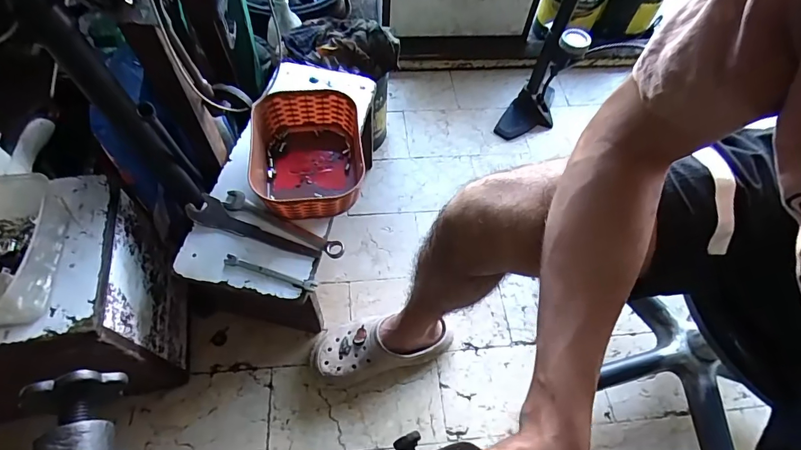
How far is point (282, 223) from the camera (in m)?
0.630
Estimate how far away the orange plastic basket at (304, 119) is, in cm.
66.1
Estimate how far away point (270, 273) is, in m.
0.589
